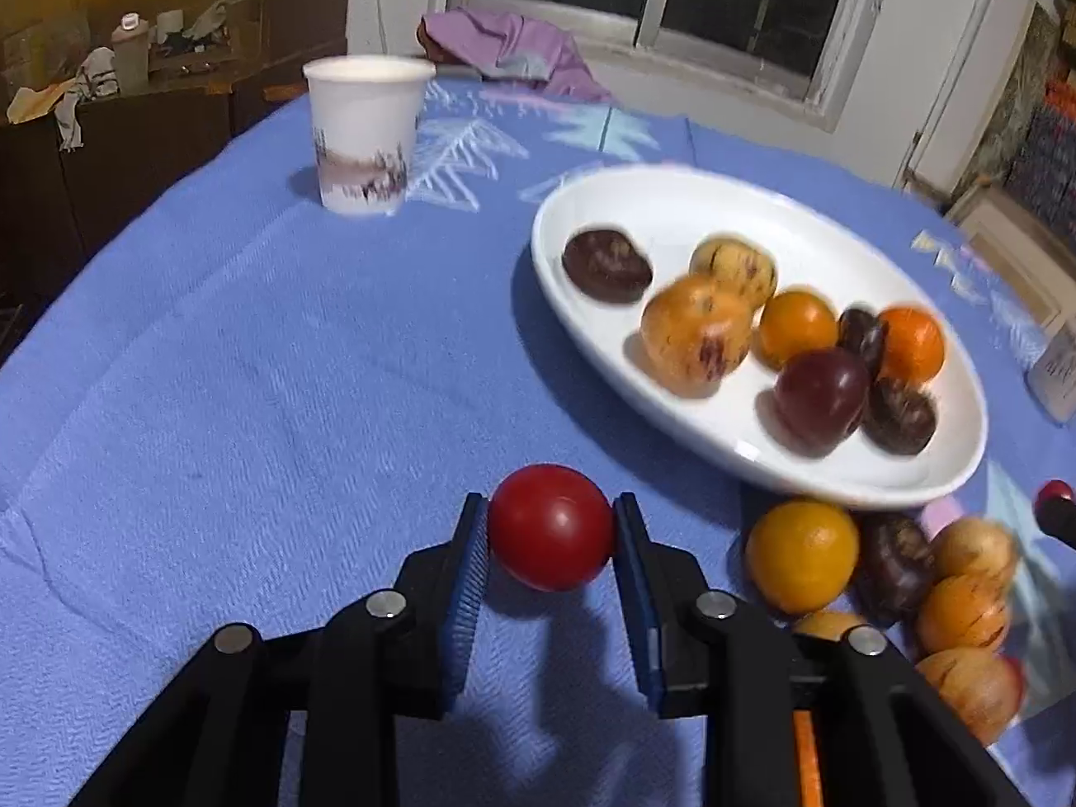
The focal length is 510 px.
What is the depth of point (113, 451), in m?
0.13
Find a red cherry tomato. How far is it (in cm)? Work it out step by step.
Pixel: (549, 520)
Edges: (550, 464), (550, 590)
Size in pixels = 590 - 464 = 126 px
True size ~ 2.9 cm
Distance = focal length * true size / size in pixels = 510 * 2.9 / 126 = 11.7 cm
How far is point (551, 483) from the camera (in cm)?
11.3
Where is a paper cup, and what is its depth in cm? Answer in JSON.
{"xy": [365, 103], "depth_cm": 21.6}
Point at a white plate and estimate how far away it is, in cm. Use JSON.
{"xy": [663, 207], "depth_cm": 29.8}
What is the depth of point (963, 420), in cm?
19.4
